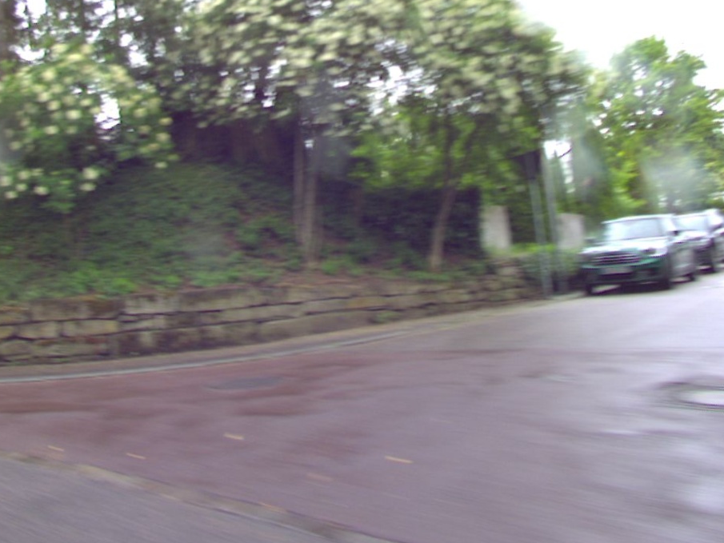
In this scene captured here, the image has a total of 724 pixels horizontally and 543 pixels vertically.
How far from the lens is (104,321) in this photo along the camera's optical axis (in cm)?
1089

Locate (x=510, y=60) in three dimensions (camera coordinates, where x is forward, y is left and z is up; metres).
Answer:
(14.24, -2.63, 3.65)

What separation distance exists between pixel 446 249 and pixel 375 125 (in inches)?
162

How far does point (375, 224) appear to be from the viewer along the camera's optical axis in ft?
52.7

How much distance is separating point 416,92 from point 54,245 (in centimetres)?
762

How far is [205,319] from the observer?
11.5 meters

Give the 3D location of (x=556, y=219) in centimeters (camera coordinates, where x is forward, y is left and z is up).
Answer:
(2090, -491, 131)

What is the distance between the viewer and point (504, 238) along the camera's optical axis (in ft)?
65.1

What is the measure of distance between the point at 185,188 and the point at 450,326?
5.33 m

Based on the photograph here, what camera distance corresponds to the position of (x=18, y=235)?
13.1 m

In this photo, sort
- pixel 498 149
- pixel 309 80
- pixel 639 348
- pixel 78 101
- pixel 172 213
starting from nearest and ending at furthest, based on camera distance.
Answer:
1. pixel 639 348
2. pixel 78 101
3. pixel 309 80
4. pixel 172 213
5. pixel 498 149

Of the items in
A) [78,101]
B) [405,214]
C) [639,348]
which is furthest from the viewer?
[405,214]

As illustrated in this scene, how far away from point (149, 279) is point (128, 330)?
3.74 ft

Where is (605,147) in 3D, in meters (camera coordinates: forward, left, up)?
(24.79, -7.32, 3.69)

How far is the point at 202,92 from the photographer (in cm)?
1475

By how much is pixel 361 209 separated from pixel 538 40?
14.9 ft

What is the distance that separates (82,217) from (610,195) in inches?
648

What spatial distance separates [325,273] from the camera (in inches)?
527

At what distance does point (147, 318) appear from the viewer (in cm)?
1109

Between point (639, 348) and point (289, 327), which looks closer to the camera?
point (639, 348)

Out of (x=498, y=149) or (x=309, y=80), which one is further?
(x=498, y=149)

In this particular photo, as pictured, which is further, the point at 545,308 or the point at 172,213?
the point at 545,308

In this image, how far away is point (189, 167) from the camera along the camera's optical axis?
1510cm
